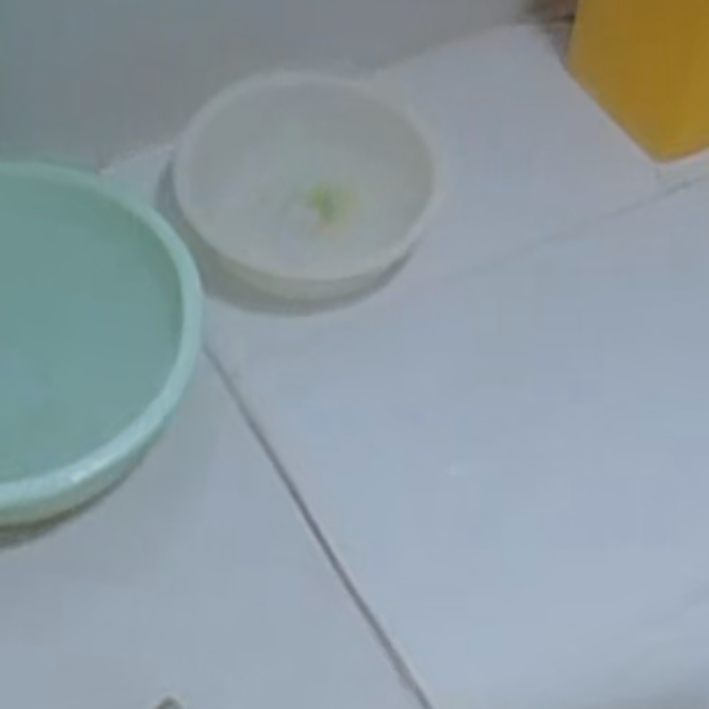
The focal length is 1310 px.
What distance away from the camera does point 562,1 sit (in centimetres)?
149.6

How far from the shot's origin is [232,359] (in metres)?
1.216

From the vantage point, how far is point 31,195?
1116mm

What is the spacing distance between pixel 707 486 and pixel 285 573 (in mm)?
417

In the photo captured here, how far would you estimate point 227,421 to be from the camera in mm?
1209

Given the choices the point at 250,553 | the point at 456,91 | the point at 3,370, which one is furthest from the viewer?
the point at 456,91

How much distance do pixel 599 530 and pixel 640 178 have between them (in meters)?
0.395

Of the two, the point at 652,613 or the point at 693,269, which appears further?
the point at 693,269

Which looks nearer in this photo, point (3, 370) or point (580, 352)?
point (3, 370)

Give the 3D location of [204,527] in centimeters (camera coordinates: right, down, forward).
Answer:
(-14.2, 16.4, 123.7)

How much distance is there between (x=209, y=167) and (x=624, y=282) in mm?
454

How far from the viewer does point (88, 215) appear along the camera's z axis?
112.8 cm

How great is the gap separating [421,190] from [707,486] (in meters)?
0.419

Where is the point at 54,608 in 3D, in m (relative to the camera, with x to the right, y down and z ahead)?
(-0.292, 0.247, 1.261)

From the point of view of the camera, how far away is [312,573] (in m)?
1.233

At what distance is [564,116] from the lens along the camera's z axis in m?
1.401

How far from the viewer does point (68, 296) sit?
1097 millimetres

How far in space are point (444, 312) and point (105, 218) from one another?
37.1 centimetres

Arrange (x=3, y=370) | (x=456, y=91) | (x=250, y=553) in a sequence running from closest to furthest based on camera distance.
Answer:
(x=3, y=370), (x=250, y=553), (x=456, y=91)

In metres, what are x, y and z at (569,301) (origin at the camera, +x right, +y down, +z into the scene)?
(0.222, -0.055, 1.388)

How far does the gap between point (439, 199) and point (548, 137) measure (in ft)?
0.467

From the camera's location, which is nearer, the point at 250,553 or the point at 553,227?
the point at 250,553

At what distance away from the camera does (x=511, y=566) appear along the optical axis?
4.110ft
